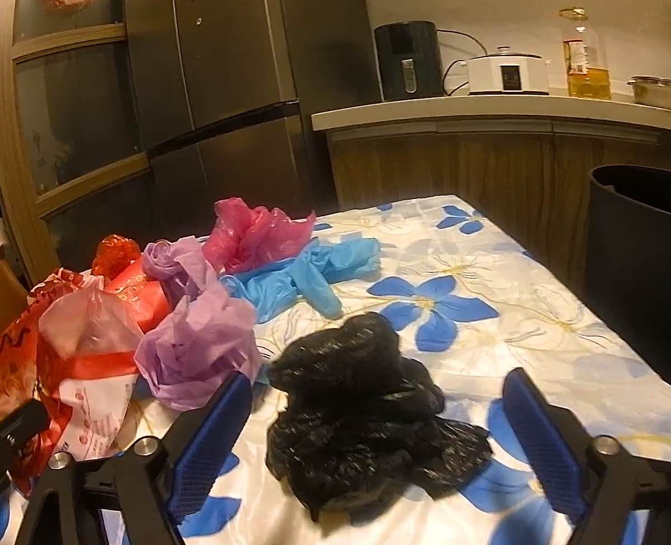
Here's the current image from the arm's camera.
Input: Checking: how far is the surface at (x=204, y=354) from my camera right now? (in centimeters)
Output: Roughly 17.8 cm
Input: When you look at this photo, can you tell me which of the two, the surface at (x=159, y=404) or the surface at (x=275, y=269), is positioned farther away from the camera that took it?
Output: The surface at (x=275, y=269)
Input: What margin of depth does the surface at (x=408, y=39) have over the surface at (x=661, y=369)? (in centimeters)
Output: Roughly 77.3 cm
Input: what is distance of the surface at (x=453, y=506) to the camera
(in centimeters)
Output: Roughly 11.8 cm
Input: So how far away from us is the surface at (x=417, y=345) in this picture? (in centimeters)
Output: Roughly 21.3 cm
